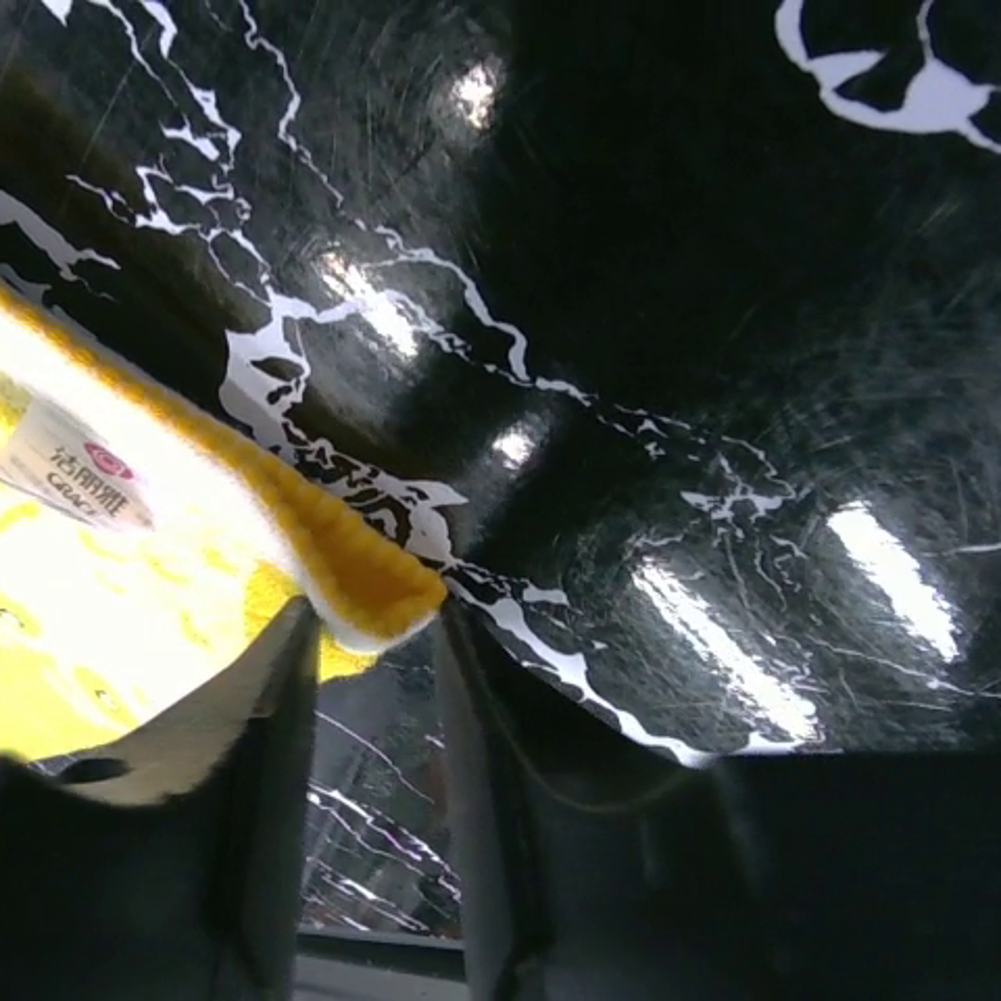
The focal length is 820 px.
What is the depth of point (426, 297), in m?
0.10
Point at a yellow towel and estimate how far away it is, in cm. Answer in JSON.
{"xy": [9, 547], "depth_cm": 18.4}
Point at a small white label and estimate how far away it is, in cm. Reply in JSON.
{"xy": [51, 457], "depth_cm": 14.6}
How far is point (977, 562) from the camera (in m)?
0.10
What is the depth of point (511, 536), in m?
0.13
